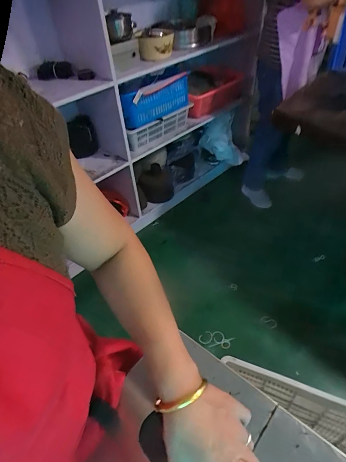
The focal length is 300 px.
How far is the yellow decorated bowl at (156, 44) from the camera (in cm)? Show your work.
Endpoints: (138, 44), (173, 44)
True size ≈ 17.5 cm
Apparent size = 173 - 138 = 35 px
Distance = focal length * true size / apparent size = 300 * 17.5 / 35 = 150.0 cm
